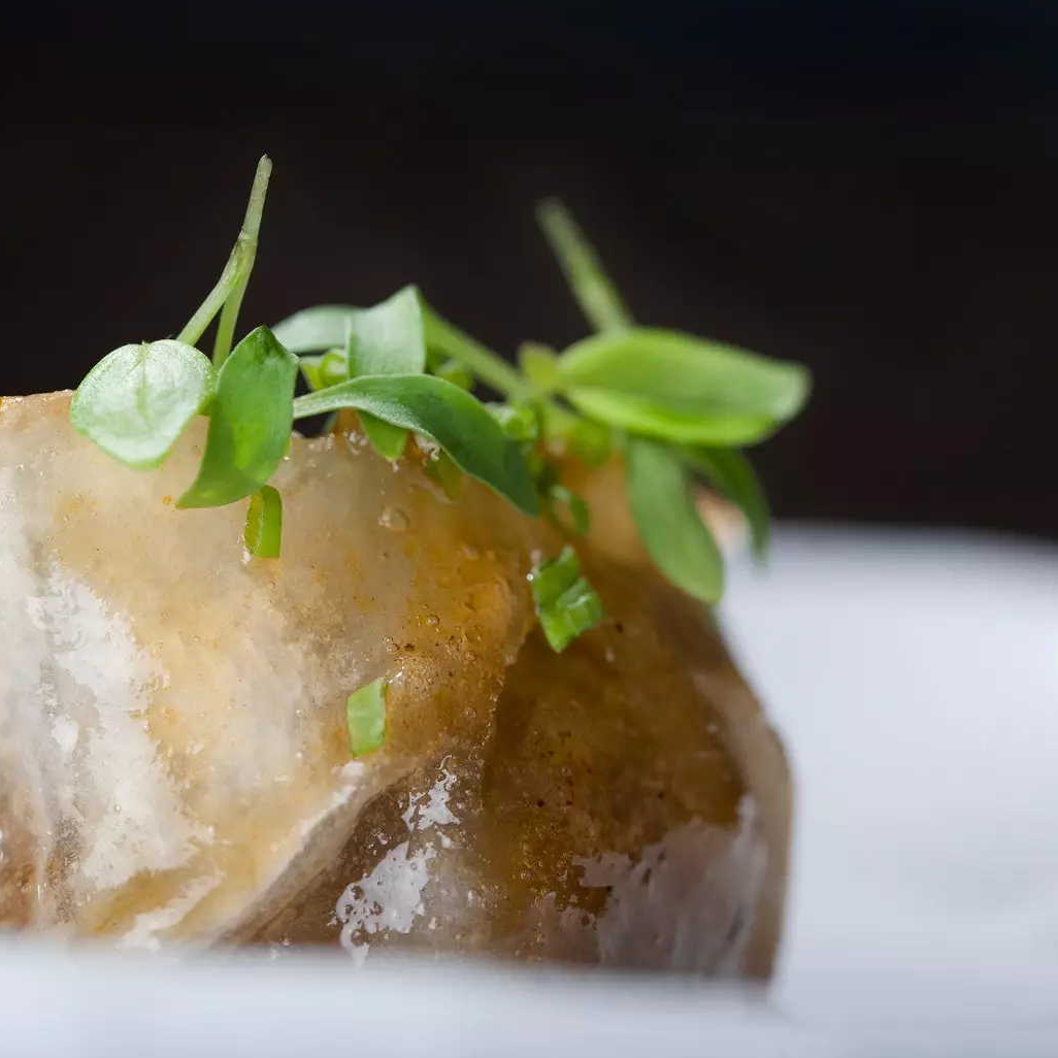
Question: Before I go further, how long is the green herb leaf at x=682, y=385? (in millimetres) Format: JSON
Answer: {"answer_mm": 15}

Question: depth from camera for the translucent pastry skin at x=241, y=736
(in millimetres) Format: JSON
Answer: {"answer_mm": 128}

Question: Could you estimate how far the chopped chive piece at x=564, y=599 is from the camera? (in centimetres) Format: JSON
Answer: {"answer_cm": 13.9}

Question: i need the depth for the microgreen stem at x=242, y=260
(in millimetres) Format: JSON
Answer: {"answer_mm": 127}

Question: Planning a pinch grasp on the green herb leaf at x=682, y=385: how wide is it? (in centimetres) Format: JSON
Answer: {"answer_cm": 0.6}

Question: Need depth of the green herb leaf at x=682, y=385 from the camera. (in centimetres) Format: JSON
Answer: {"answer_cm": 15.7}

